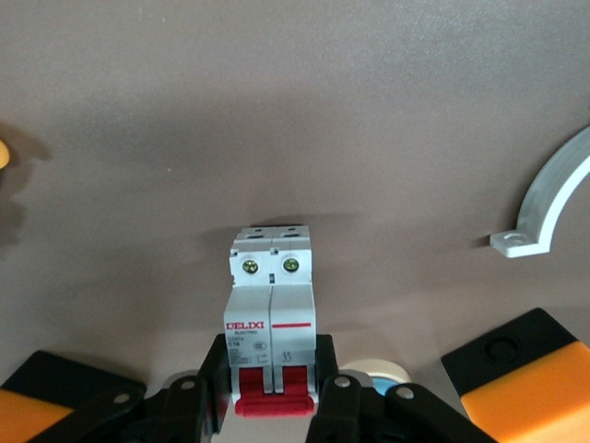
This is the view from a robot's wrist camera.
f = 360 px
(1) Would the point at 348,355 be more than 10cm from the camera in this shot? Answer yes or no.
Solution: yes
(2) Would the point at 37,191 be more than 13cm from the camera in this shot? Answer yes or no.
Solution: yes
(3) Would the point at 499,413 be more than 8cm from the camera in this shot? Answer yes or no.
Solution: yes
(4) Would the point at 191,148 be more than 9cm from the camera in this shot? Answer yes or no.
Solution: yes
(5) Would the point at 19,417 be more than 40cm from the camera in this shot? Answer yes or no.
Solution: no
